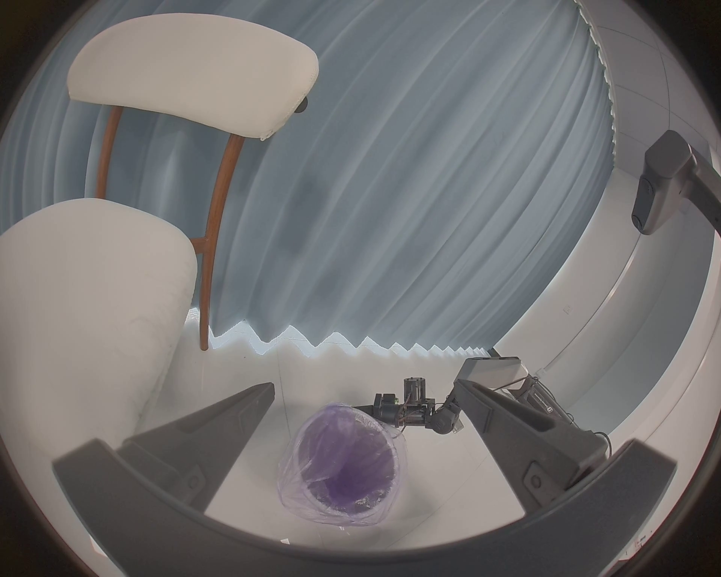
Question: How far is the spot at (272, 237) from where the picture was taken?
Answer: ~52.8 cm

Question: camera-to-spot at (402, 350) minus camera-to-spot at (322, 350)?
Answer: ~33.5 cm

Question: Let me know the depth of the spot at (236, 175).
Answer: ~37.0 cm

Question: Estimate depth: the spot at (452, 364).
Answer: ~133.2 cm

